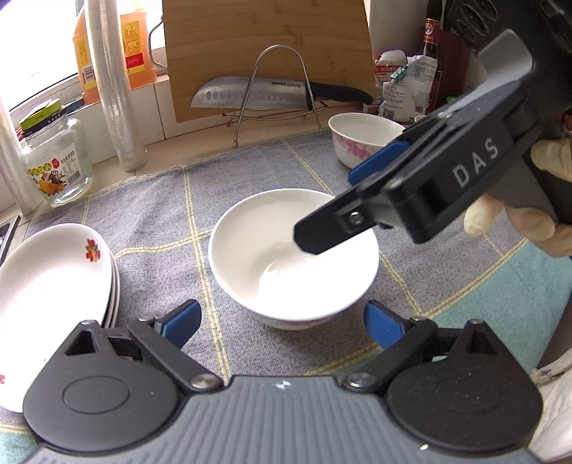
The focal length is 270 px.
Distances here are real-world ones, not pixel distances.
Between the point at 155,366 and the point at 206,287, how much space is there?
137 millimetres

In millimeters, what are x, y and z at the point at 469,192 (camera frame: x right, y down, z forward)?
(54, -14, 63)

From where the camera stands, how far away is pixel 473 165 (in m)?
0.061

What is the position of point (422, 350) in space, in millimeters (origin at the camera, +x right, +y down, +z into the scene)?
(47, 37, 76)

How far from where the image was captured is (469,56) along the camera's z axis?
1.271 feet

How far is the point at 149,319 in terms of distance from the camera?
0.096 metres

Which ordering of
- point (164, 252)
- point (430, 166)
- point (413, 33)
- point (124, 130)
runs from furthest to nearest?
point (413, 33)
point (124, 130)
point (164, 252)
point (430, 166)

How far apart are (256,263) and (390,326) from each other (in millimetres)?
104

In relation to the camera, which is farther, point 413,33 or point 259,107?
point 413,33

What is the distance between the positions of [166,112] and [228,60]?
14.6cm

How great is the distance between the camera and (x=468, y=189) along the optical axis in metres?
0.063

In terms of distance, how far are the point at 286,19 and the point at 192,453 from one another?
469 mm

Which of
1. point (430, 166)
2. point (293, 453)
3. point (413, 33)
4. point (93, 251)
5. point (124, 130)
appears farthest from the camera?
point (413, 33)

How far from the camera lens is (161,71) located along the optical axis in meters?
0.381

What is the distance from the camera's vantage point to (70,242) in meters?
0.192

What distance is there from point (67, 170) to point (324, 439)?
408 millimetres

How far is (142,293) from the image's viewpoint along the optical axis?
0.196 meters

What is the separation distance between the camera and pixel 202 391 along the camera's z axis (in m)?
0.056

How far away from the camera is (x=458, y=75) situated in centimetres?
42.8

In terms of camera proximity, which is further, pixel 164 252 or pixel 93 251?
pixel 164 252

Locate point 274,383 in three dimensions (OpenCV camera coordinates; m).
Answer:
(-0.002, 0.036, 0.060)

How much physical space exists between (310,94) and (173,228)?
278 mm

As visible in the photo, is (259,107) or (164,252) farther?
(259,107)
